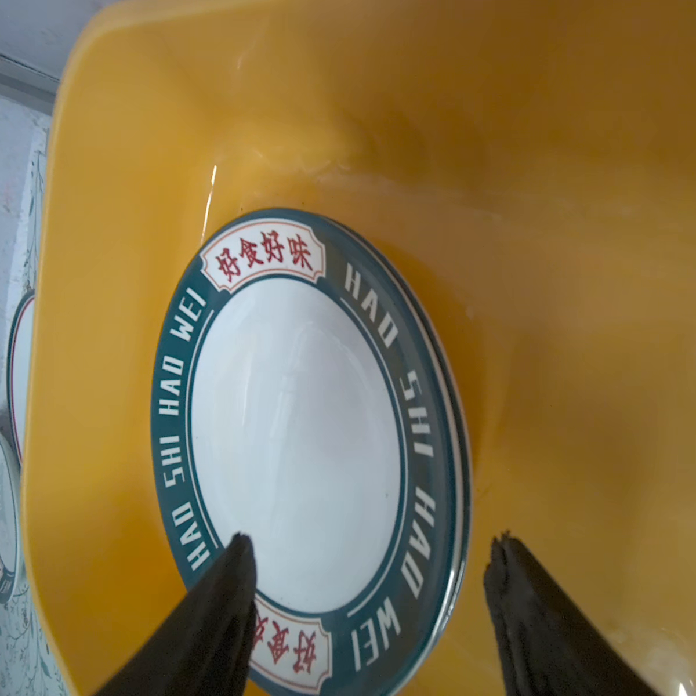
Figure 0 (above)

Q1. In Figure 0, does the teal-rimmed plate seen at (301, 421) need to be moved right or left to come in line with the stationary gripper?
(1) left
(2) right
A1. 2

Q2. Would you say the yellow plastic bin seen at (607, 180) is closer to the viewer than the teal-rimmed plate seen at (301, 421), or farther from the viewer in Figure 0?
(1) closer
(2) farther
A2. 1

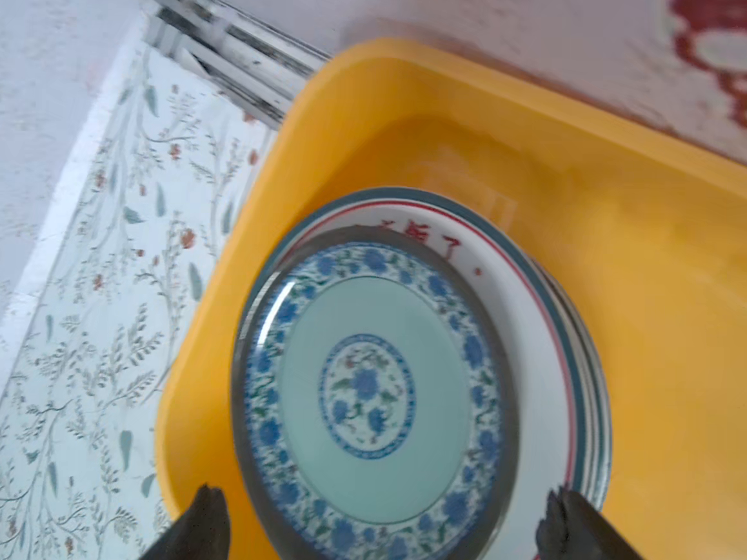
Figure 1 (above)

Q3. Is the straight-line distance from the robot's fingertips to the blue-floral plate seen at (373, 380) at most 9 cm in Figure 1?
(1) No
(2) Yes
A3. 1

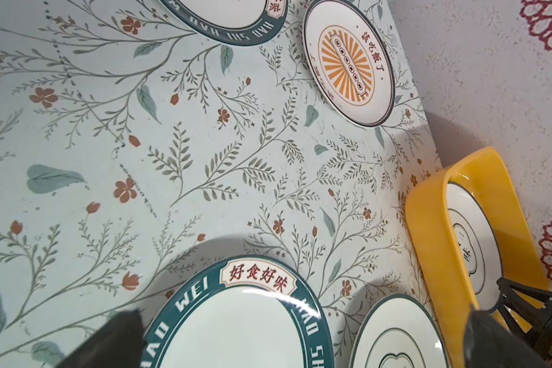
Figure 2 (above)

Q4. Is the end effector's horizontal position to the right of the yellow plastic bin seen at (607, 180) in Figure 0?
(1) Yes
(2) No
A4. 2

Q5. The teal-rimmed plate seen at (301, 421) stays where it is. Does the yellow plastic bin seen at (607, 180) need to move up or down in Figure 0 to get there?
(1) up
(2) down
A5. 2

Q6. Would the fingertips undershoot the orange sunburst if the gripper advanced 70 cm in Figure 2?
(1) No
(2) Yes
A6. 1

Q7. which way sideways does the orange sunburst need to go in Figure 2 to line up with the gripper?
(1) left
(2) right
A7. 1

